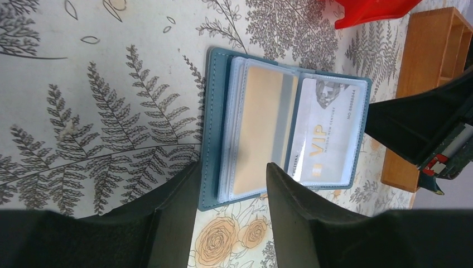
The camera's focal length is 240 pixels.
Q1. In this gripper-camera shot, is the wallet positioned within 10 centimetres of the fingertips, measured point to point?
A1. Yes

Q2. Relative to the red plastic bin at 357,14, which way is the wallet in the photo: right or left?
A2. Left

